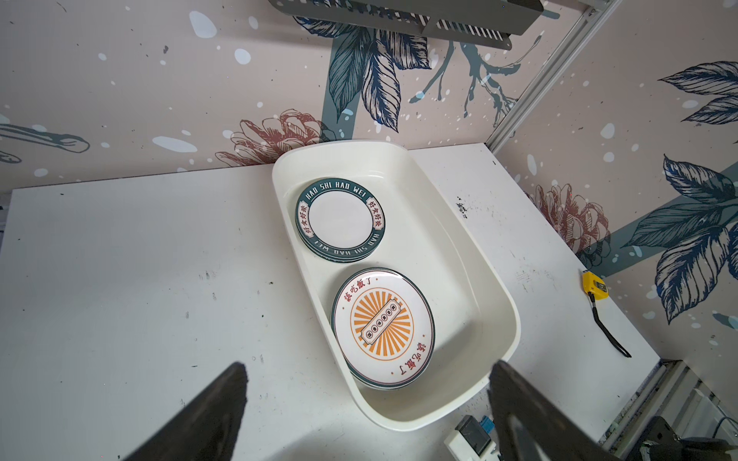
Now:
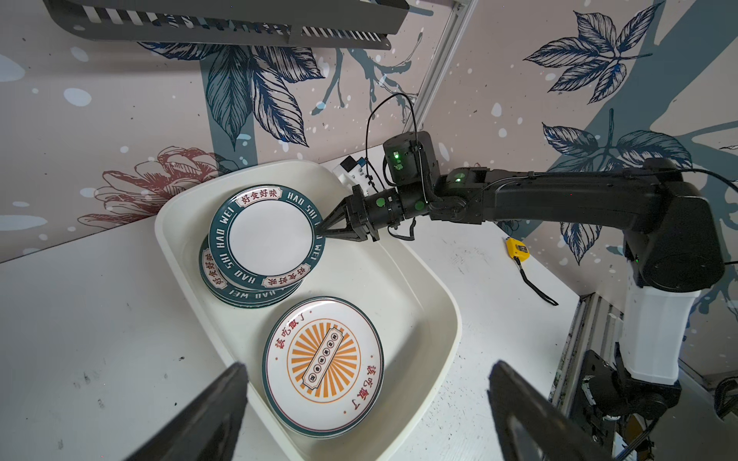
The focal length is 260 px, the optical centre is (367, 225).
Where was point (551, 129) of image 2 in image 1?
[674, 164]
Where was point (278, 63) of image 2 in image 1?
[394, 49]
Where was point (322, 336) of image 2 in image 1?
[383, 303]
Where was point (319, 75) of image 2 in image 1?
[427, 66]
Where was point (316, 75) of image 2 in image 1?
[424, 65]
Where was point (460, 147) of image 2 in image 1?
[552, 163]
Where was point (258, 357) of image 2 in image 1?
[329, 301]
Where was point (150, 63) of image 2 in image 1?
[297, 36]
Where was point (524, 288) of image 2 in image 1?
[594, 328]
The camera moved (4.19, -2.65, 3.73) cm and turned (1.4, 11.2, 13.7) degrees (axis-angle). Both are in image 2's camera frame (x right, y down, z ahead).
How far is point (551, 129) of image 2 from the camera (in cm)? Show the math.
In image 1: (674, 164)
Lens distortion: small
Without the rotation = (674, 164) rotated by (-1.4, -11.2, -13.7) degrees = (556, 127)
Parallax in x = 556 − 551 = 5 px, too small to triangulate
Estimated depth ≈ 65.5 cm
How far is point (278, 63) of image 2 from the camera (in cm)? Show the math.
In image 1: (394, 49)
Lens distortion: small, but non-square pixels can throw off triangulation
Estimated depth ≈ 48.9 cm
